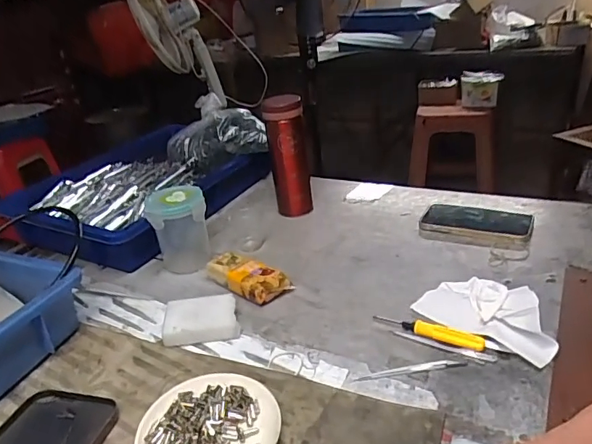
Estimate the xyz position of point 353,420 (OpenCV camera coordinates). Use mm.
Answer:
(50, 171, 419)

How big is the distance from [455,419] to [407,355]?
84mm

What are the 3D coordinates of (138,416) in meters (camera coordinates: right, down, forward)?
(-0.147, 0.181, 0.454)

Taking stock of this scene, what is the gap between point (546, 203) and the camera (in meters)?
0.710

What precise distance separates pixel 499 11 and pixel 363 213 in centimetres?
115.4

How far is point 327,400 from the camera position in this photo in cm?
44.4

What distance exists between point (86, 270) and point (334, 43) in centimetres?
154.4

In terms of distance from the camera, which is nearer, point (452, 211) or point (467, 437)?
point (467, 437)

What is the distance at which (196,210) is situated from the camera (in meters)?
0.623

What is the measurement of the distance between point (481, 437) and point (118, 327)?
0.404 meters

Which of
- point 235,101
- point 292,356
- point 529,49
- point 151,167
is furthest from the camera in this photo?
point 235,101

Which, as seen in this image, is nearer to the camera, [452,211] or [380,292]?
[380,292]

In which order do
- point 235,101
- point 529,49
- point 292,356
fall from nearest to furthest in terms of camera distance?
1. point 292,356
2. point 529,49
3. point 235,101

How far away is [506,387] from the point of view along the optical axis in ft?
1.412

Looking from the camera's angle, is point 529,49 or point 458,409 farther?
point 529,49

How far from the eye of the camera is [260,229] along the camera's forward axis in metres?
0.731

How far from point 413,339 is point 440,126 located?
130.4cm

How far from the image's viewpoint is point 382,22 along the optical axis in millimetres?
1939

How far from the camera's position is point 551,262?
0.582 meters

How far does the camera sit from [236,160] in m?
0.835

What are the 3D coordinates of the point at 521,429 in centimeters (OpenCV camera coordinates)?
(18.3, 16.8, 39.2)

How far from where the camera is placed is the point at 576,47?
1554 millimetres

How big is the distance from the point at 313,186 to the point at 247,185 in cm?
12.6
